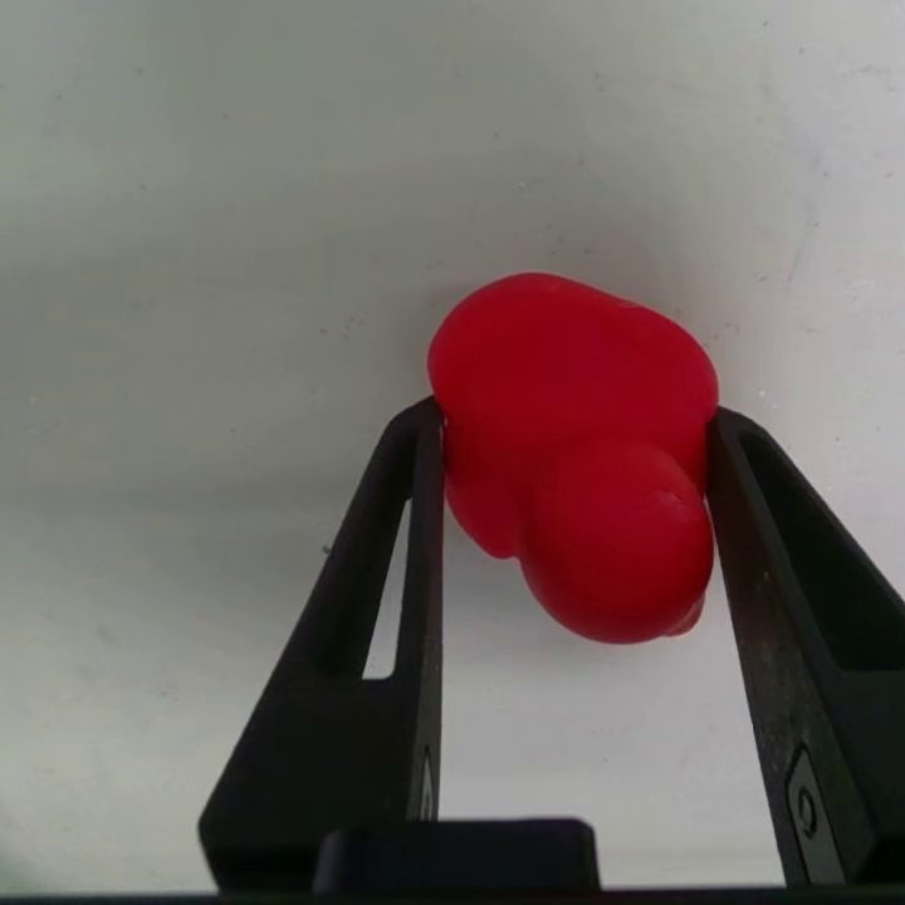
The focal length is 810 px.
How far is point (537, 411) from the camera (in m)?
0.127
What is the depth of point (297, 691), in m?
0.086
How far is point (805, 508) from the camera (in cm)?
11.0
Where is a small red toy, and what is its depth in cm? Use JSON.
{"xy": [576, 381], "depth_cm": 12.6}
